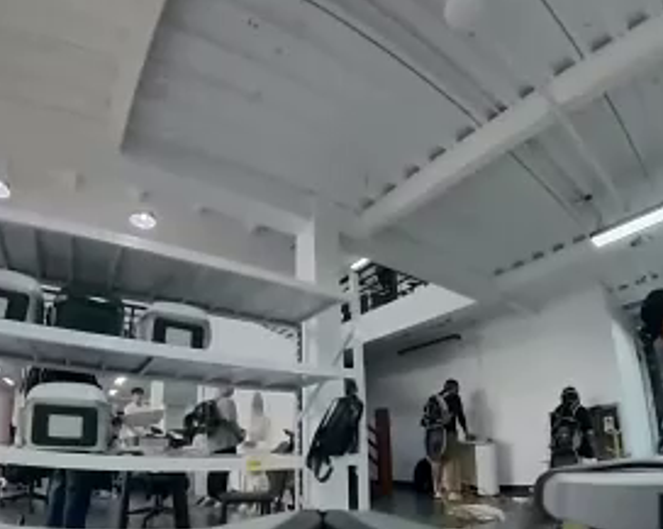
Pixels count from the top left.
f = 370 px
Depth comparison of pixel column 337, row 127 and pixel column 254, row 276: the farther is pixel column 337, row 127.
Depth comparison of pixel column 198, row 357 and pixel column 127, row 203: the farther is pixel column 127, row 203.
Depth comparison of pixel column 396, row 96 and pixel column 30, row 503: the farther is pixel column 30, row 503.
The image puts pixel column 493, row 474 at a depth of 432 cm.
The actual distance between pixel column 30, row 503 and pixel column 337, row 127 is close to 473 cm.
